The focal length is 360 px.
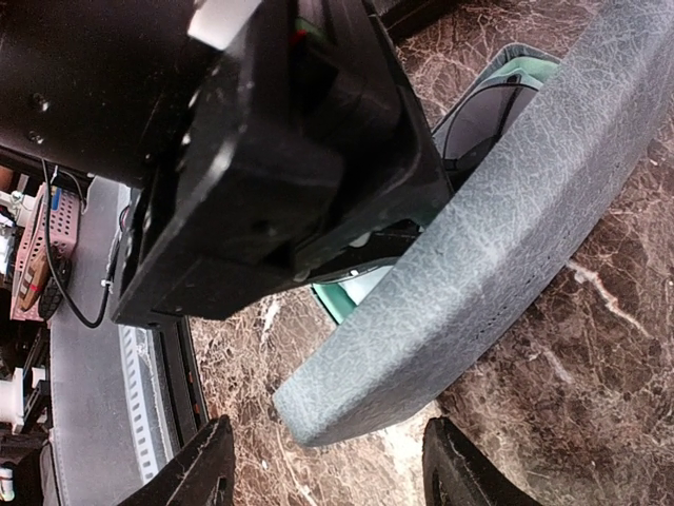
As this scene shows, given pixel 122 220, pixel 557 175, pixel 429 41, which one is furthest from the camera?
pixel 122 220

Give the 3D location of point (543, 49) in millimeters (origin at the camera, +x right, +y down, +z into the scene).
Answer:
(113, -106, 144)

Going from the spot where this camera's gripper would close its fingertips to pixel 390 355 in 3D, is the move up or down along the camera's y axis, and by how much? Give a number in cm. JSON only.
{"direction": "up", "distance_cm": 3.1}

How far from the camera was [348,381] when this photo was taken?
76mm

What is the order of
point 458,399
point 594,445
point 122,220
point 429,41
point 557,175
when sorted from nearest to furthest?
point 557,175 → point 594,445 → point 458,399 → point 429,41 → point 122,220

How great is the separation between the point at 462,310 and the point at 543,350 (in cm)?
8.2

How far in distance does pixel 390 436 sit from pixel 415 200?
127 millimetres

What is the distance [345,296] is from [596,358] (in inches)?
4.47

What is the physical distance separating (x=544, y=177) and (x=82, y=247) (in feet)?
2.06

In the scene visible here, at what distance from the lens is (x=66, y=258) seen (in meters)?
0.53

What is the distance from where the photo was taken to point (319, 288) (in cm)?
17.4

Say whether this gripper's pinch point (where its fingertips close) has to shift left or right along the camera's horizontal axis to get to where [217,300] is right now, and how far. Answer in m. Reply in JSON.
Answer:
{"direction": "left", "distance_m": 0.018}

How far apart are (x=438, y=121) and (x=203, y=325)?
204 mm

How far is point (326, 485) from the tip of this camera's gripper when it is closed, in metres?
0.09

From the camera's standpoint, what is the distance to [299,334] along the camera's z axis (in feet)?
0.64

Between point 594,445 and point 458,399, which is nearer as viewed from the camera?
point 594,445

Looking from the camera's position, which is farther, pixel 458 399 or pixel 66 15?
pixel 458 399

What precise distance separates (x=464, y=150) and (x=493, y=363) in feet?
0.30

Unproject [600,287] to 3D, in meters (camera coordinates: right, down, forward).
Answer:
(0.105, 0.013, 0.111)

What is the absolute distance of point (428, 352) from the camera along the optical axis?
0.07 m

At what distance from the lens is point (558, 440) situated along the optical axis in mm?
106

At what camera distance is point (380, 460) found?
0.15 metres

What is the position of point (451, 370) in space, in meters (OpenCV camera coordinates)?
(0.038, 0.035, 0.101)

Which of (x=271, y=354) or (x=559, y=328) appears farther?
(x=271, y=354)

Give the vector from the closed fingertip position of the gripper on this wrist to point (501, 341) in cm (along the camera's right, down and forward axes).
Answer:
(7.0, -1.7, 3.8)

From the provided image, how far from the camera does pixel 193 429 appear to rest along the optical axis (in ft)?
0.75

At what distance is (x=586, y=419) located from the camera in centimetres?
10.2
